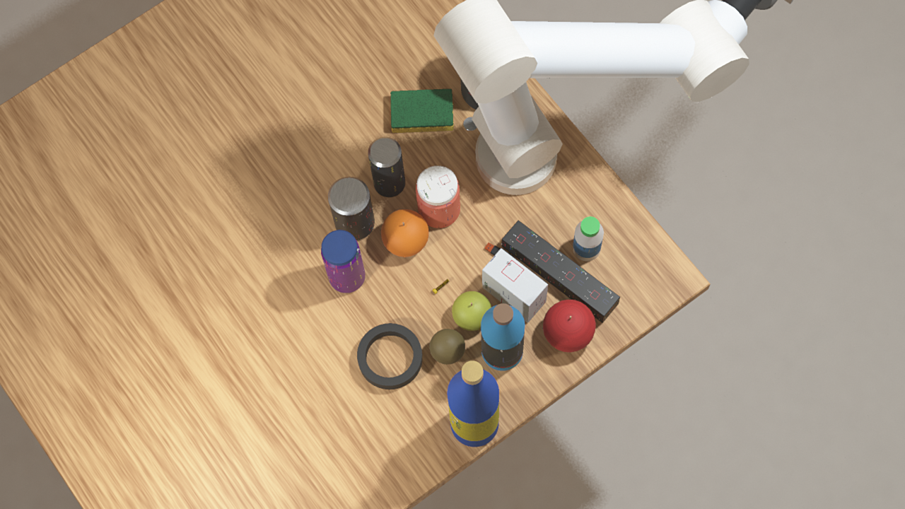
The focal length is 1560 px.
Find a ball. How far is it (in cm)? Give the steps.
Pixel: (447, 346)
Edges: (447, 329), (447, 364)
Span in pixels = 364 - 329 = 35 px
Physical span ≈ 5.5 cm
Depth = focal length × physical span / span in pixels = 1560 × 5.5 / 35 = 245.1 cm
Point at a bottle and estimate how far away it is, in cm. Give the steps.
Pixel: (502, 336)
Edges: (481, 337), (523, 337)
Span in pixels = 523 - 481 = 42 px
Physical span ≈ 6.3 cm
Depth = focal length × physical span / span in pixels = 1560 × 6.3 / 42 = 234.0 cm
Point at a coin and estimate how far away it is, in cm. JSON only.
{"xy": [469, 124], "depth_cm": 261.9}
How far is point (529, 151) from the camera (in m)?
2.44
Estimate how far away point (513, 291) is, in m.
2.42
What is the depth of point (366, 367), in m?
2.46
